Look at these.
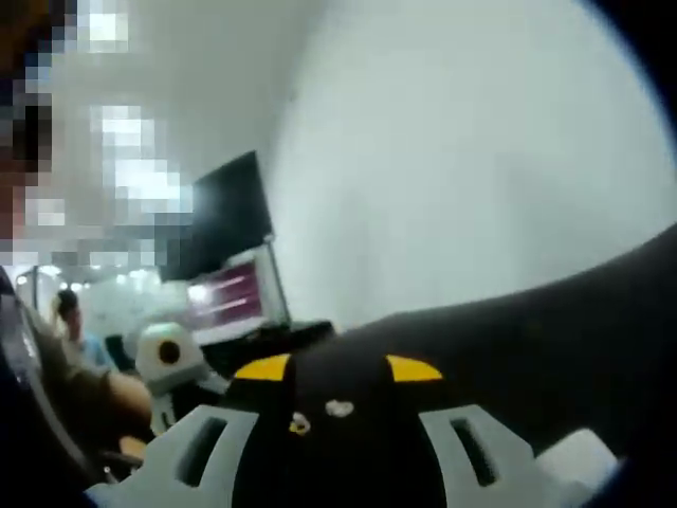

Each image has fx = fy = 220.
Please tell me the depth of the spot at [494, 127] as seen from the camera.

Relative to the camera, the spot at [494, 127] sits at a depth of 36.4 centimetres.

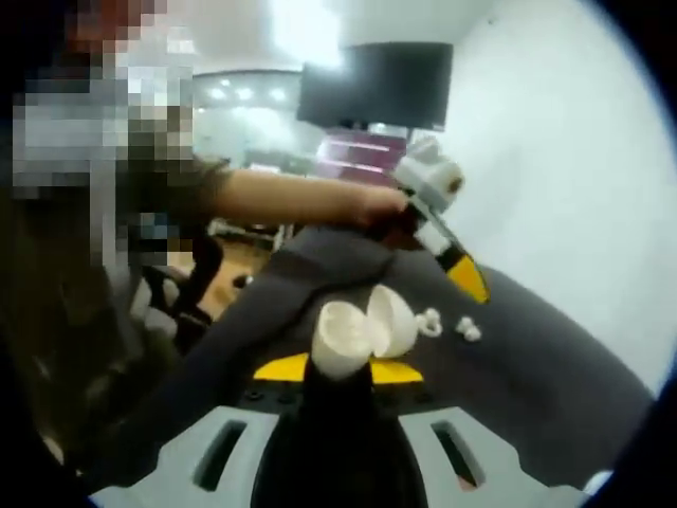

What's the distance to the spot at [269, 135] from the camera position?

The depth of the spot at [269, 135] is 232.3 centimetres.

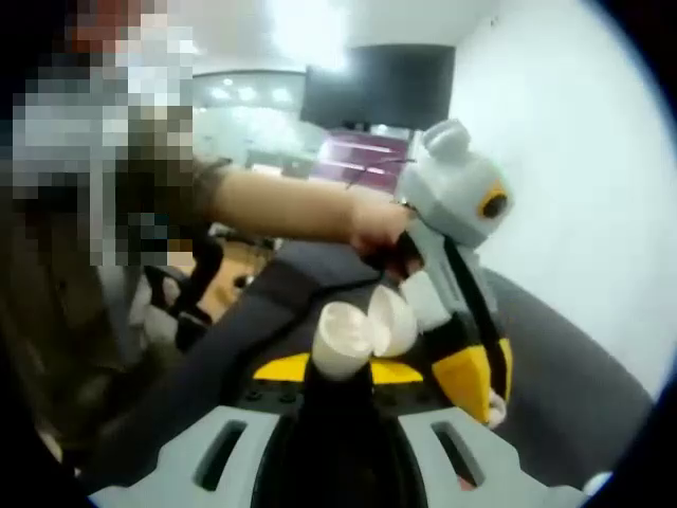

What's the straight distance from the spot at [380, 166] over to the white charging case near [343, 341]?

The distance of the spot at [380, 166] from the white charging case near [343, 341] is about 72.8 centimetres.

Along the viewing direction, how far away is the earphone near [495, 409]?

From the viewpoint of this photo, the earphone near [495, 409] is 8.2 centimetres away.

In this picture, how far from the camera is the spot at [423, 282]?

From where the picture was taken, the spot at [423, 282] is about 11.6 centimetres away.

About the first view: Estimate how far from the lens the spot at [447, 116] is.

The z-distance from the camera to the spot at [447, 116] is 46.9 centimetres.

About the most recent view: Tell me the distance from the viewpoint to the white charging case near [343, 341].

The white charging case near [343, 341] lies at roughly 9.8 centimetres from the camera.

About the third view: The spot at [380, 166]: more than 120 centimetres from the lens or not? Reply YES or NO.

NO

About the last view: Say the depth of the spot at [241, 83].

Looking through the camera, the spot at [241, 83] is about 208.3 centimetres away.

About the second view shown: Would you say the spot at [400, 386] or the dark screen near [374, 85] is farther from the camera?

Of the two, the spot at [400, 386] and the dark screen near [374, 85], the farther is the dark screen near [374, 85].

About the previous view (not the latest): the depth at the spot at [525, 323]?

Looking through the camera, the spot at [525, 323] is about 25.4 centimetres away.

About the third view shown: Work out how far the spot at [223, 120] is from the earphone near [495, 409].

The distance from the spot at [223, 120] to the earphone near [495, 409] is 322.2 centimetres.

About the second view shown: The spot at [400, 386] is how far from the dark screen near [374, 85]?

Straight-line distance, the dark screen near [374, 85] to the spot at [400, 386]: 86.9 centimetres.

